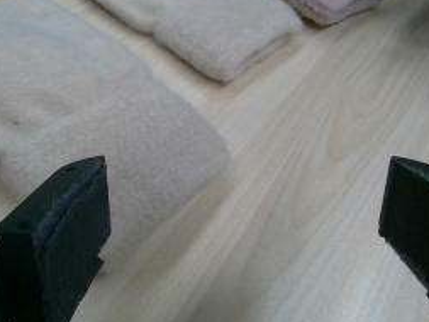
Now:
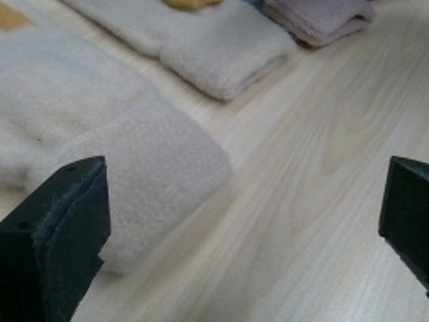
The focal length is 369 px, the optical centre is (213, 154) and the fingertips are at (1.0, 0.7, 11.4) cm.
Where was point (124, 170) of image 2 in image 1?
[110, 157]
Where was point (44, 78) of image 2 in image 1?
[23, 54]
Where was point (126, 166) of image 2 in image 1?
[112, 154]
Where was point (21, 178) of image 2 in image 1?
out of view
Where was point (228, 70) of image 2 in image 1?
[227, 49]
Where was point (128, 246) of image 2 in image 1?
[112, 243]
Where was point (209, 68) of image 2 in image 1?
[207, 46]
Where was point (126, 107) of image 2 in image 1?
[114, 88]
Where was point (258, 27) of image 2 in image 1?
[261, 3]
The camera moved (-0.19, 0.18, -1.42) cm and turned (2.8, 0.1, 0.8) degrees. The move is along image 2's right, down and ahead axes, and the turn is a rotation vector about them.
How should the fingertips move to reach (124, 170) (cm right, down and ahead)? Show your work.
In image 1: (110, 157)
Lens distortion: small
Corrected for the turn = (110, 157) rotated by (-2.8, -0.1, -0.8) degrees = (109, 177)
Parallax in x = 109 - 124 = -15 px
Pixels from centre = 109 - 213 = -104 px
Depth = (focal length × move right - pixels from centre × move ahead) / parallax = (369 × (-0.19) - (-104) × (-1.42)) / (-15) = (-70.11 - 147.68) / (-15) = -217.79 / (-15) = 14.5 cm
Right of the camera = (x - centre x) × depth / focal length = (124 - 213) × 14.5 / 369 = -3.5 cm
Down from the camera = (y - centre y) × depth / focal length = (170 - 154) × 14.5 / 369 = 0.6 cm
From the fingertips = (right, down, depth) - fingertips = (-3.5, 0.6, 14.5) - (1.0, 0.7, 11.4) = (-4.5, -0.1, 3.1) cm
Between the fingers? no
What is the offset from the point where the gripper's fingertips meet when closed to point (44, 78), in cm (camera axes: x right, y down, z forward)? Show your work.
In image 1: (23, 54)
Lens distortion: small
Corrected for the turn = (23, 54) rotated by (-2.8, -0.1, -0.8) degrees = (23, 76)
Parallax in x = 23 - 44 = -21 px
Pixels from centre = 23 - 213 = -190 px
Depth = (focal length × move right - pixels from centre × move ahead) / parallax = (369 × (-0.19) - (-190) × (-1.42)) / (-21) = (-70.11 - 269.8) / (-21) = -339.91 / (-21) = 16.2 cm
Right of the camera = (x - centre x) × depth / focal length = (44 - 213) × 16.2 / 369 = -7.4 cm
Down from the camera = (y - centre y) × depth / focal length = (78 - 154) × 16.2 / 369 = -3.3 cm
From the fingertips = (right, down, depth) - fingertips = (-7.4, -3.3, 16.2) - (1.0, 0.7, 11.4) = (-8.4, -4.0, 4.8) cm
Between the fingers? no
